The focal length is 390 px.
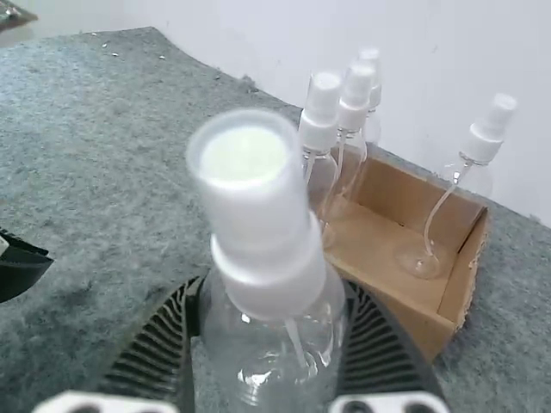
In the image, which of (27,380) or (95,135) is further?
(95,135)

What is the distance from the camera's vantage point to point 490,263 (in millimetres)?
373

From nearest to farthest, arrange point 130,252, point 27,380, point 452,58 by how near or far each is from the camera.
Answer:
point 27,380 → point 130,252 → point 452,58

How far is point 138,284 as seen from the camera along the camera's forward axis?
27.5 centimetres

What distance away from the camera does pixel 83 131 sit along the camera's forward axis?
0.402 meters

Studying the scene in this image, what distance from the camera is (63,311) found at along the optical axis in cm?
24.9

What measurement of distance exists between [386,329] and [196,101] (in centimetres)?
45.7

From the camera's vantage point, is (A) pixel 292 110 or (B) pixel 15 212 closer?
(B) pixel 15 212

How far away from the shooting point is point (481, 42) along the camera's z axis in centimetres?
42.9

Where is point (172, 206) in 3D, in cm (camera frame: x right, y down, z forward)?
(-9.7, 0.0, 34.1)

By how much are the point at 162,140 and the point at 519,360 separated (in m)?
0.382

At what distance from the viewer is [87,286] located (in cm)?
26.6

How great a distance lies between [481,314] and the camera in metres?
0.323

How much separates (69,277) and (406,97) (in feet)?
1.407

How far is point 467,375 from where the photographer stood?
0.277 metres

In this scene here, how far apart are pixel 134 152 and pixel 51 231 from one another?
123mm

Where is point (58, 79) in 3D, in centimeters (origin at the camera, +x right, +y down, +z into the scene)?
(-27.8, -15.8, 48.1)
